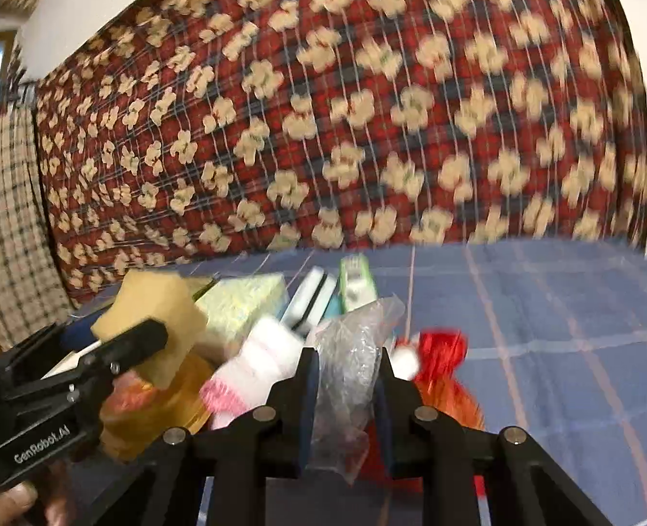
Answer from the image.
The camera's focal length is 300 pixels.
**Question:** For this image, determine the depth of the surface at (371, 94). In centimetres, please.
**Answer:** Somewhere near 41.4 centimetres.

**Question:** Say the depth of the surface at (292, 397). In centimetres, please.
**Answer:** The surface at (292, 397) sits about 8.4 centimetres away.

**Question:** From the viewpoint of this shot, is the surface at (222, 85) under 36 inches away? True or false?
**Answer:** True.

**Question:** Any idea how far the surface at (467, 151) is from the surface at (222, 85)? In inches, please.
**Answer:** It comes to 17.4 inches.

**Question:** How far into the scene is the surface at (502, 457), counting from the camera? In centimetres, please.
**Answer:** Somewhere near 5.2 centimetres.

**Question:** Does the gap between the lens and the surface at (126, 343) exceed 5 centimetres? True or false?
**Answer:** True.

